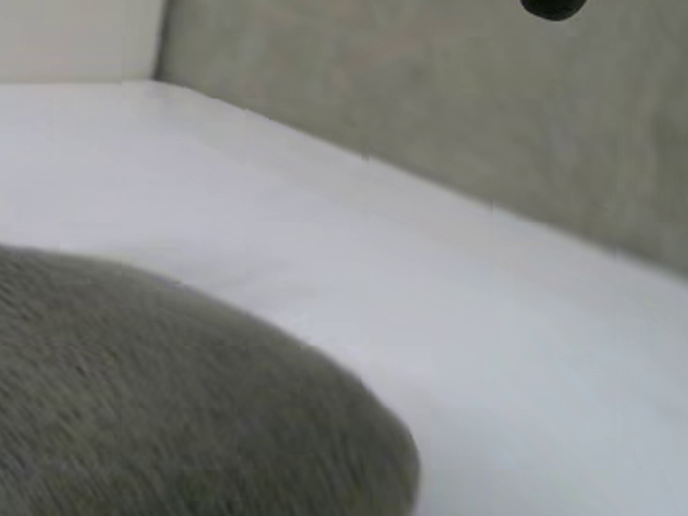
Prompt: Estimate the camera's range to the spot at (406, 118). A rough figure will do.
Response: Close to 77 cm.

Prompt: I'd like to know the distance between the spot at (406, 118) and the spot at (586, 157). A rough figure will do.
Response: It's about 18 cm.

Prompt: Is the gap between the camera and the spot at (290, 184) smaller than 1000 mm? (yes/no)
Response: yes

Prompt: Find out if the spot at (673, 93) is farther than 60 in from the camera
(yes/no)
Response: no

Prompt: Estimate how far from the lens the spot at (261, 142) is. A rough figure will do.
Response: The spot at (261, 142) sits about 78 cm away.

